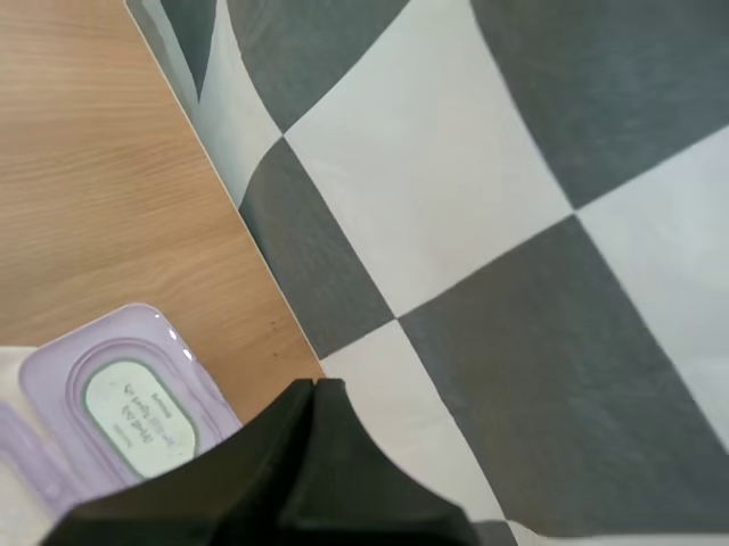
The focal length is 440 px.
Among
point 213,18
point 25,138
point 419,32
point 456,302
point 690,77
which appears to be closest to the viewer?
point 690,77

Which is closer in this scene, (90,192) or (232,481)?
(232,481)

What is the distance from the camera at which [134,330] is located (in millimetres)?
278

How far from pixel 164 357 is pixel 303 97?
0.20m

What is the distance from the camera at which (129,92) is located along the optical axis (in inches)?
13.67

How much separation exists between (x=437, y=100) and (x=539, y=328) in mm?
131

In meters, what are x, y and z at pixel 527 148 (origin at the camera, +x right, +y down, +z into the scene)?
(0.075, -0.060, 0.205)

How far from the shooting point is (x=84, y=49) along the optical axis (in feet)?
1.12

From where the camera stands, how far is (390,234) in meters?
0.29

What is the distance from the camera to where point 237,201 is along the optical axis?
14.47 inches

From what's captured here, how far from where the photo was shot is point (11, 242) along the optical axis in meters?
0.26

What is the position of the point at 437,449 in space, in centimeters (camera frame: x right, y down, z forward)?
(5.0, 12.2, 31.0)

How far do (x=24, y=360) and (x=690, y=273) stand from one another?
32.4 cm

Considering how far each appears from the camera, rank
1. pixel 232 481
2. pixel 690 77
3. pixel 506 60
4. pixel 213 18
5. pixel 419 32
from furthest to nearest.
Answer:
pixel 213 18
pixel 419 32
pixel 506 60
pixel 690 77
pixel 232 481

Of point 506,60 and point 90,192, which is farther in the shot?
point 90,192

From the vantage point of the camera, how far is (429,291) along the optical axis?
27.9 centimetres

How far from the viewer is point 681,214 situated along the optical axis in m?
0.17

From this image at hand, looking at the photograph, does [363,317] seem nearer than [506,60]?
No

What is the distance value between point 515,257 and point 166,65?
34.8 centimetres

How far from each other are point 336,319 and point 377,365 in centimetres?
4.7

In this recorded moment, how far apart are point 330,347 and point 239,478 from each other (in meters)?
0.28

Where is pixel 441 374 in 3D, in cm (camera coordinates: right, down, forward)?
(4.9, 6.5, 29.3)

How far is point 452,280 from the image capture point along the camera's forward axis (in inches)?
10.34
